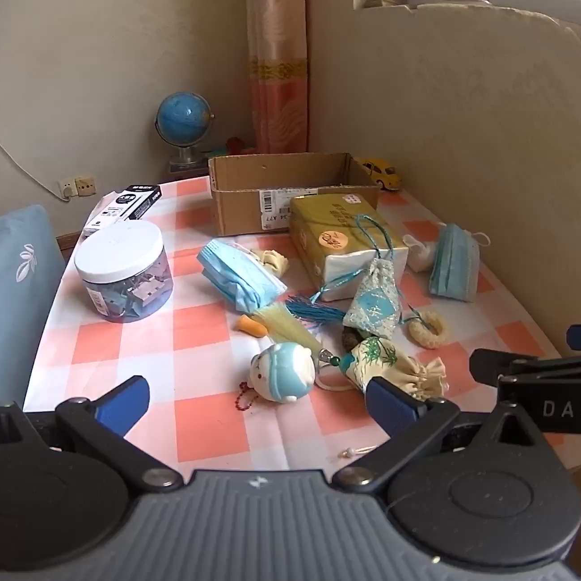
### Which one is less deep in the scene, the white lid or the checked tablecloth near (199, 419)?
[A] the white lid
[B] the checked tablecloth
[B] the checked tablecloth

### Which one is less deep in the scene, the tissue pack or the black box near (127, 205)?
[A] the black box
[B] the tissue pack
[B] the tissue pack

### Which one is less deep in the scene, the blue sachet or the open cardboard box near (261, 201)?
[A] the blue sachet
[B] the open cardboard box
[A] the blue sachet

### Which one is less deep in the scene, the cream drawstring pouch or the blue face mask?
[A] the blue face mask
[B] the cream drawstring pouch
[B] the cream drawstring pouch

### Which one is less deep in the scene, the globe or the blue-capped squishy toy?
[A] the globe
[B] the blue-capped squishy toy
[B] the blue-capped squishy toy

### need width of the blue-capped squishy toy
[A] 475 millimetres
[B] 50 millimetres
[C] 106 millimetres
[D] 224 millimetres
[B] 50 millimetres

